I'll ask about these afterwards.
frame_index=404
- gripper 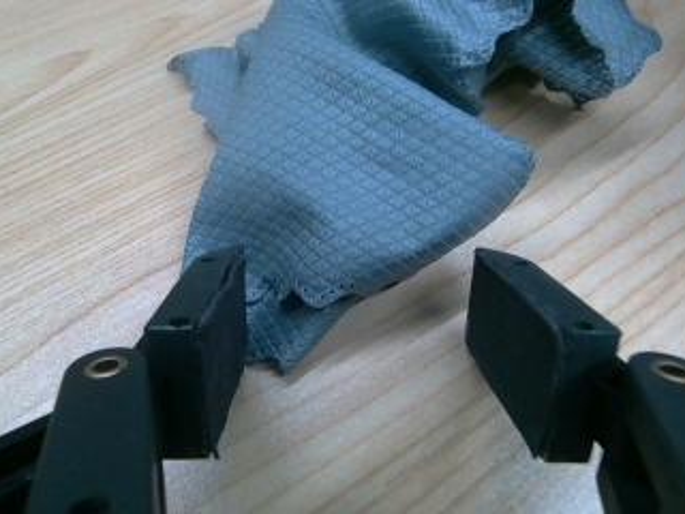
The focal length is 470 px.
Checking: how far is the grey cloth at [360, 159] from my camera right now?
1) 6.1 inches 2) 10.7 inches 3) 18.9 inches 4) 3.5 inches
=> 4) 3.5 inches
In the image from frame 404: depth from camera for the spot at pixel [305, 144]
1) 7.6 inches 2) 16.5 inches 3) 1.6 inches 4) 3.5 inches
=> 4) 3.5 inches
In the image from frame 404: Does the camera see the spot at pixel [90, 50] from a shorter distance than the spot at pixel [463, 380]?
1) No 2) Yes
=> 1) No
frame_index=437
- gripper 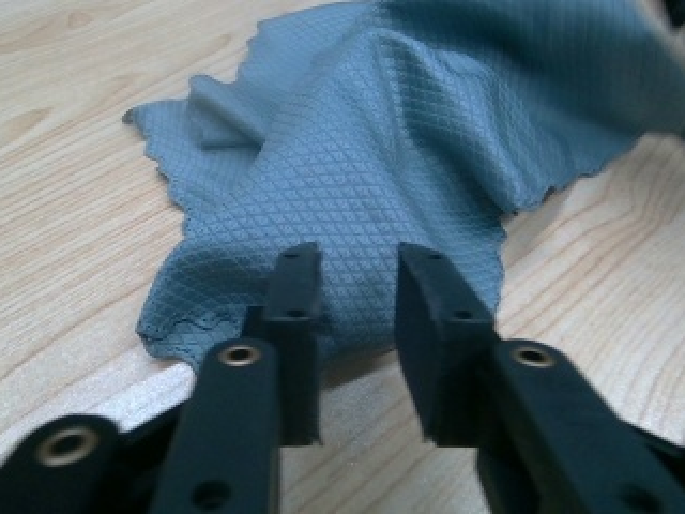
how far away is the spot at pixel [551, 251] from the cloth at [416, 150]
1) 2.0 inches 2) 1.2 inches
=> 1) 2.0 inches
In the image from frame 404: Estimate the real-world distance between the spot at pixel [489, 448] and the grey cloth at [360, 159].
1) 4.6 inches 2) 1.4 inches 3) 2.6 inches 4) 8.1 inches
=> 3) 2.6 inches
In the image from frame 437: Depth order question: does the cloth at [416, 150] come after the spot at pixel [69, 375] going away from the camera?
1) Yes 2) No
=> 1) Yes
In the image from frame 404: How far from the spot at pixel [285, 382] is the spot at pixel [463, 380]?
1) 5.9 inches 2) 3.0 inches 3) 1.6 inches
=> 3) 1.6 inches
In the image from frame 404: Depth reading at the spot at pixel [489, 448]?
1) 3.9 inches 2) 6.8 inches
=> 1) 3.9 inches
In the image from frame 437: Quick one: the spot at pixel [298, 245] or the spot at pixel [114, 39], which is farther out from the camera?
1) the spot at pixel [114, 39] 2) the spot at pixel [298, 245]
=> 1) the spot at pixel [114, 39]
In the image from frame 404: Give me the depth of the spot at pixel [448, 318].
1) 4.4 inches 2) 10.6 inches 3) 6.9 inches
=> 1) 4.4 inches
